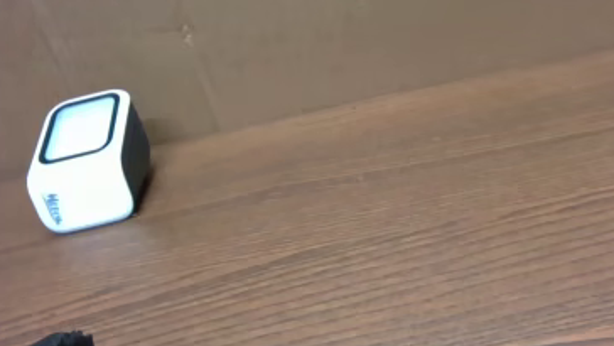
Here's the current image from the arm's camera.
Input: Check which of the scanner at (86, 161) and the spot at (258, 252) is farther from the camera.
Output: It's the scanner at (86, 161).
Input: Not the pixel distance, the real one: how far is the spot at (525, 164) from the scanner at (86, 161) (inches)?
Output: About 15.1 inches.
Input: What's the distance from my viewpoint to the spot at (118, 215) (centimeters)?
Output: The depth is 52.4 centimeters.
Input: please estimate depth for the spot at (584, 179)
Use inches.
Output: I'd estimate 15.7 inches.
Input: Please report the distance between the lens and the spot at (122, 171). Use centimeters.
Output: Looks like 50.7 centimeters.
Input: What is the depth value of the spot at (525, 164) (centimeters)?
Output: Around 43.7 centimeters.
